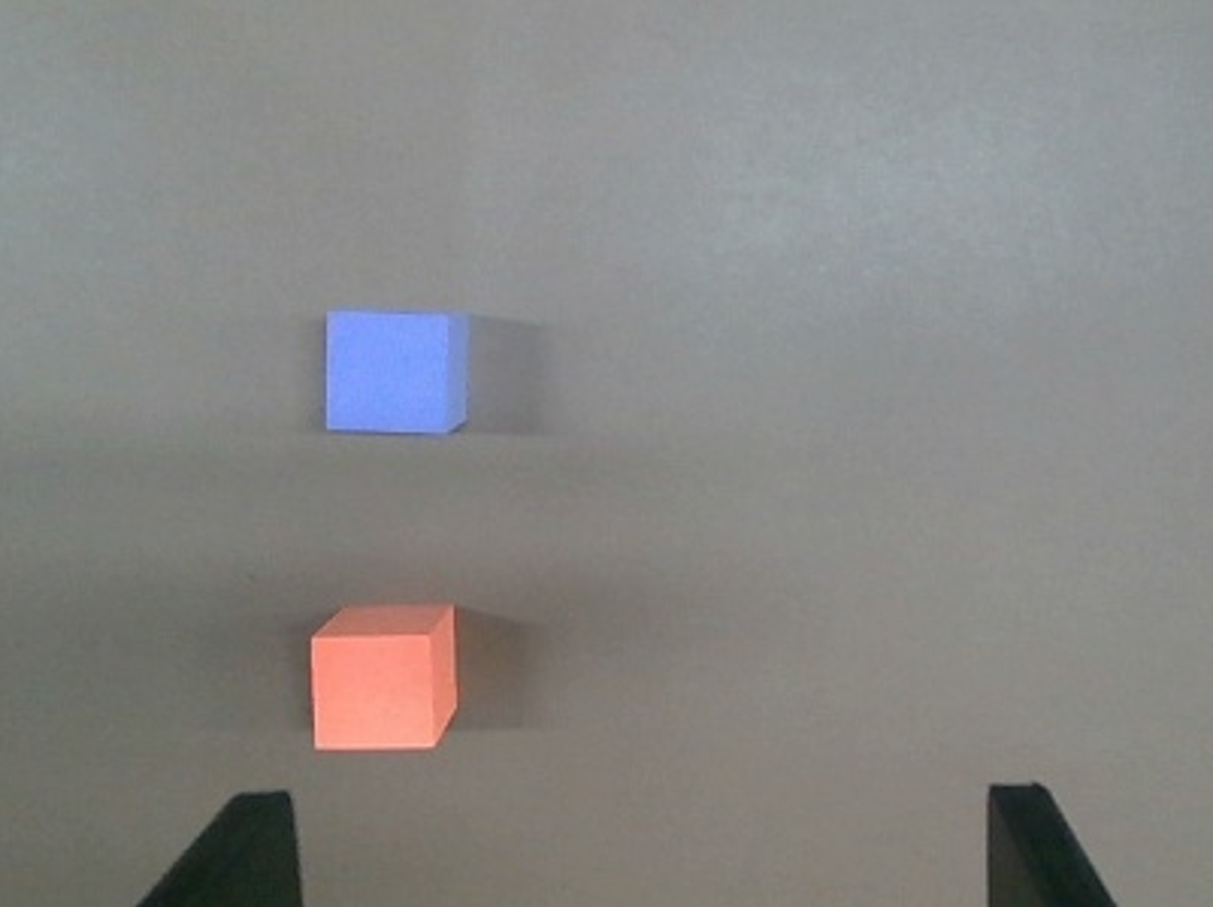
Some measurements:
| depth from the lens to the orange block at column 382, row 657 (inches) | 23.7 |
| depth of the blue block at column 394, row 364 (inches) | 22.9 |
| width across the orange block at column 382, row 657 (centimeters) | 7.3 |
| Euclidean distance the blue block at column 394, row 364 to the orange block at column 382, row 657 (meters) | 0.153 |
